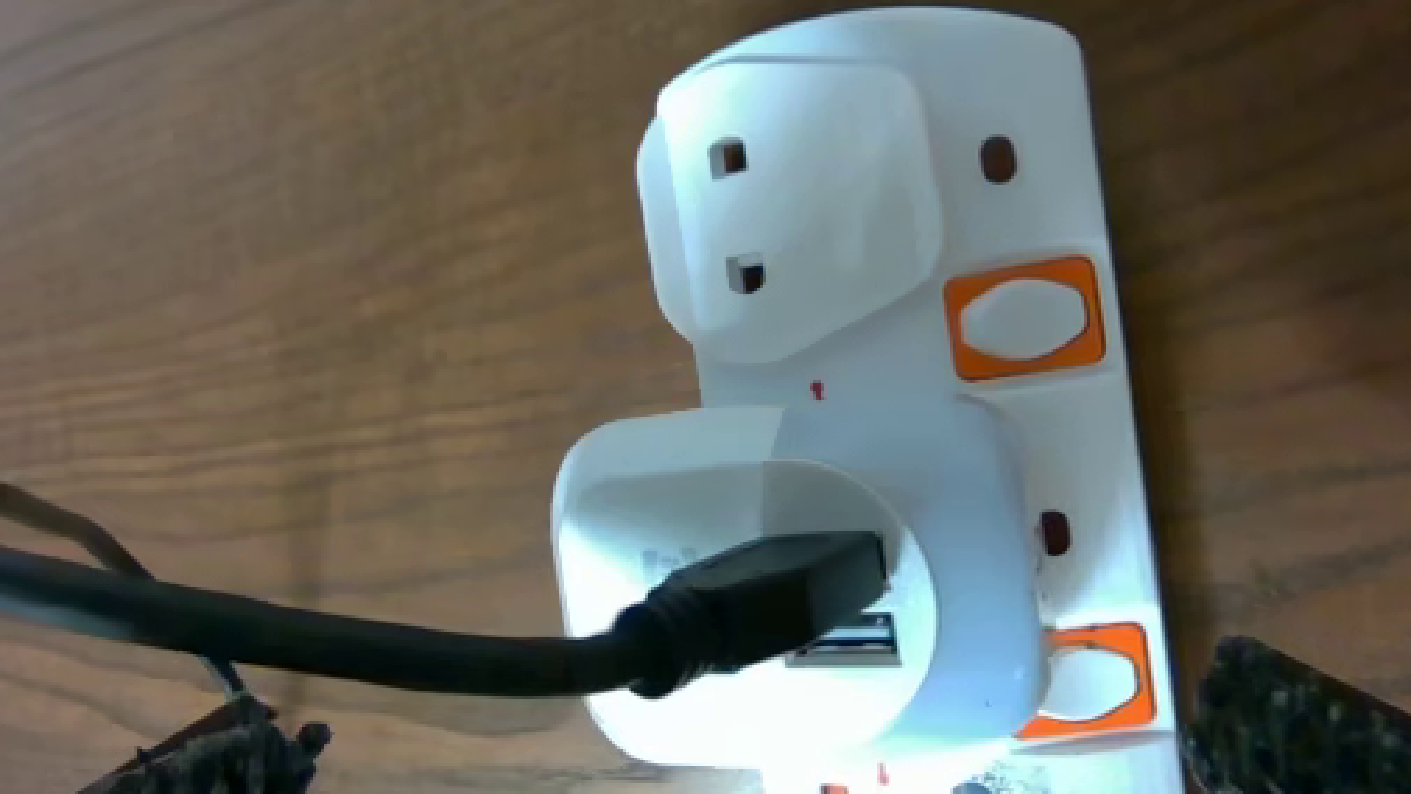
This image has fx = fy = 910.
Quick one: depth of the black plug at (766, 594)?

8.5 centimeters

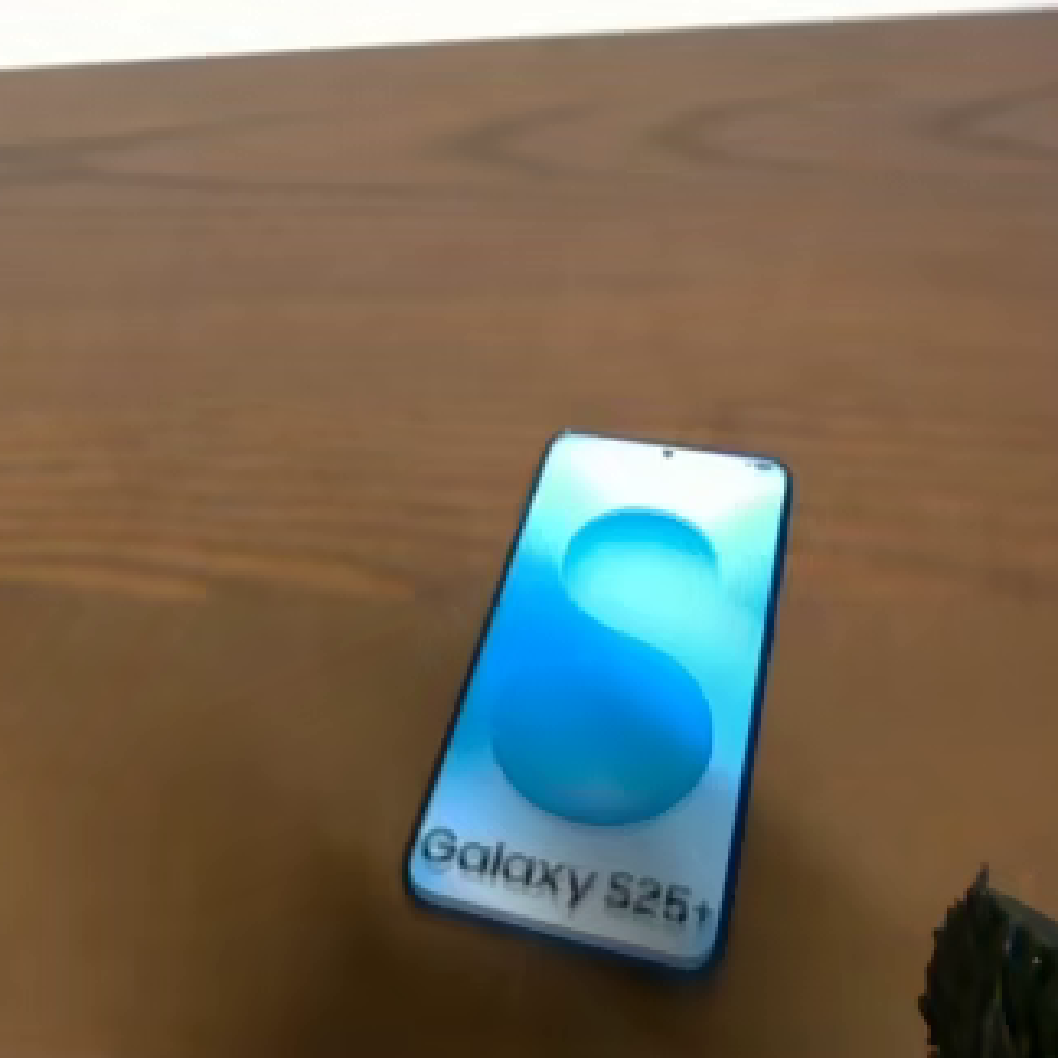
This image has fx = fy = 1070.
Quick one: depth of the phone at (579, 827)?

25.0 centimeters

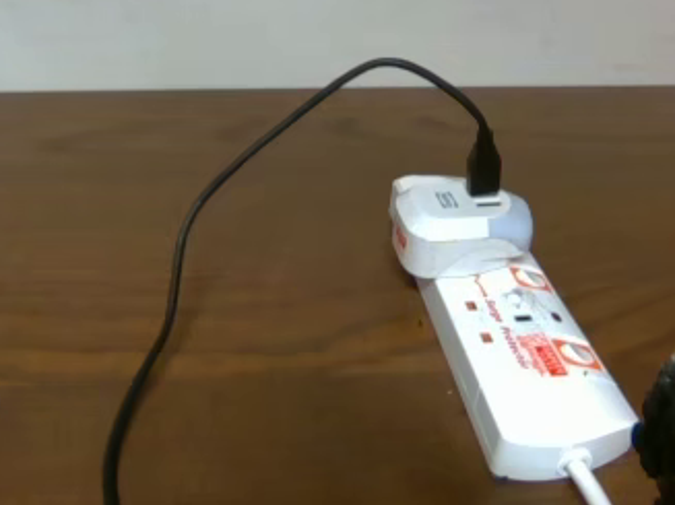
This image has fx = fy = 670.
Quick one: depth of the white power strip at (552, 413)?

26.9 centimeters

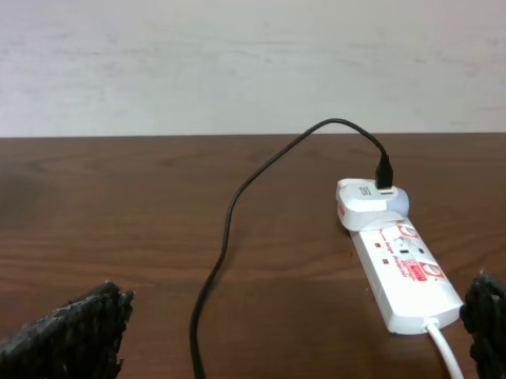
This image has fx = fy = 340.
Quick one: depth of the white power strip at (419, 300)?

26.9 centimeters

